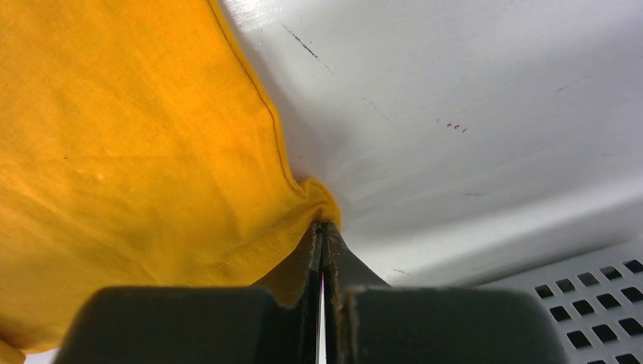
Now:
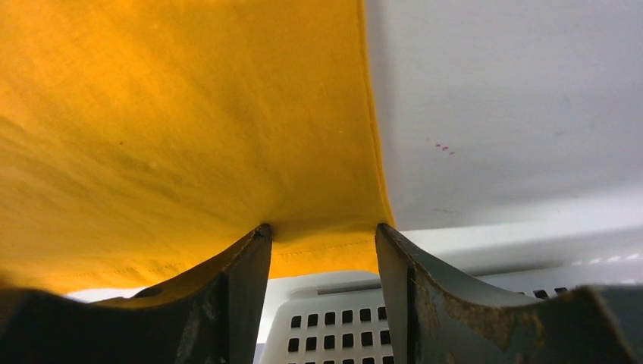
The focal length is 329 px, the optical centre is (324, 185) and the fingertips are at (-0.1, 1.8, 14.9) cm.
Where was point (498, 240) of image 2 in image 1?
[544, 220]
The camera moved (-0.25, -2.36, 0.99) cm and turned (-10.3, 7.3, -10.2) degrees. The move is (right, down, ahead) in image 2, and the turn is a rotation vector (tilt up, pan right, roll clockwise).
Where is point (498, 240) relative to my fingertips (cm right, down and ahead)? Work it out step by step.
In image 1: (544, 220)
Lens distortion: small
With the camera's turn undone = (544, 220) rotated by (10.3, -7.3, 10.2) degrees = (482, 192)
Disparity in y = 192 − 240 = -48 px
Pixels from centre = 192 − 185 = 7 px
Depth = (focal length × move down − pixels from centre × move ahead) / disparity = (329 × (-2.36) − 7 × 0.99) / (-48) = (-776.44 − 6.93) / (-48) = -783.37 / (-48) = 16.3 cm
Right of the camera = (x − centre x) × depth / focal length = (498 − 324) × 16.3 / 329 = 8.6 cm
Down from the camera = (y − centre y) × depth / focal length = (240 − 185) × 16.3 / 329 = 2.7 cm
From the fingertips = (right, down, depth) − fingertips = (8.6, 2.7, 16.3) − (-0.1, 1.8, 14.9) = (8.7, 0.9, 1.4) cm
Between the fingers? no
